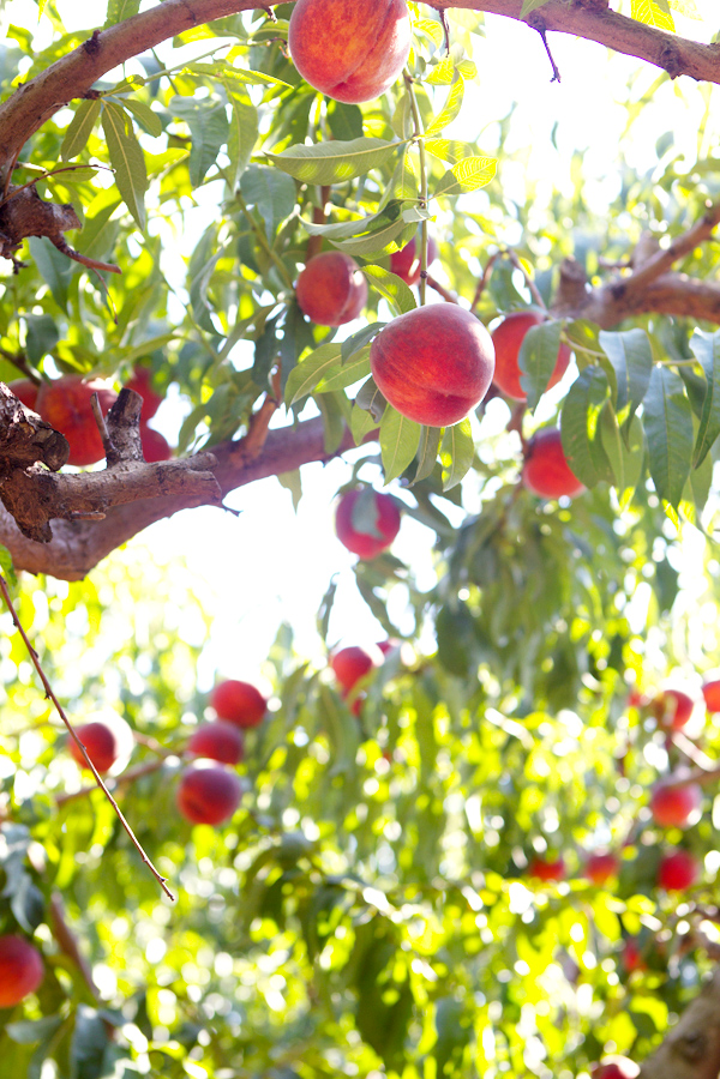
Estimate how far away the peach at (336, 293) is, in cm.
142.5
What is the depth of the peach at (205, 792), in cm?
277.7
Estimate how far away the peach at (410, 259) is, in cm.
157.3
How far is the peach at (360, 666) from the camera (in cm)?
295.1
